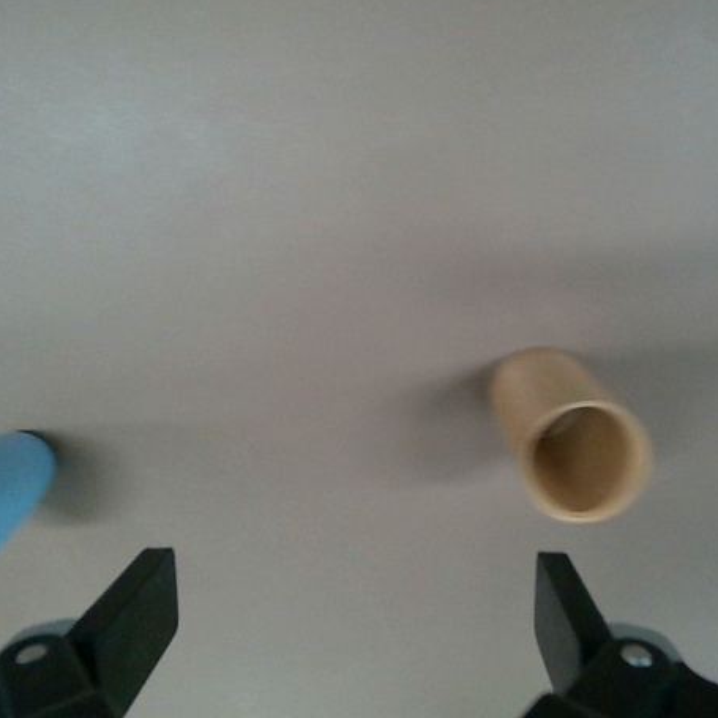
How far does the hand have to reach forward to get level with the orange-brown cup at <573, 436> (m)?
The remaining forward travel before the fingers are even with the orange-brown cup at <573, 436> is 0.309 m.

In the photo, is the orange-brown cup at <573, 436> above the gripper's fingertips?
Yes.

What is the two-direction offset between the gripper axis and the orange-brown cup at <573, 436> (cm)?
In the end effector's frame, pointing the fingers straight at the orange-brown cup at <573, 436> calls for a shift of 14.7 cm right and 5.0 cm down.

